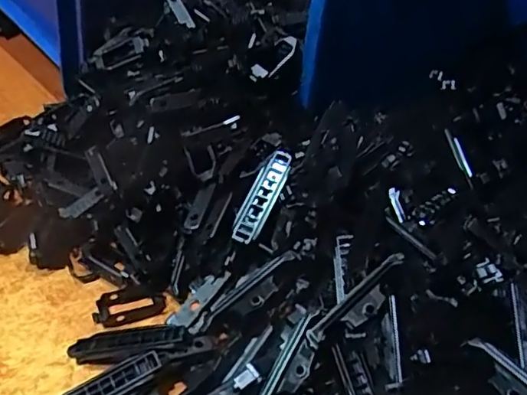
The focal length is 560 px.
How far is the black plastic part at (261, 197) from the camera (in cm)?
40.0
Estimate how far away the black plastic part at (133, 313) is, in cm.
41.3
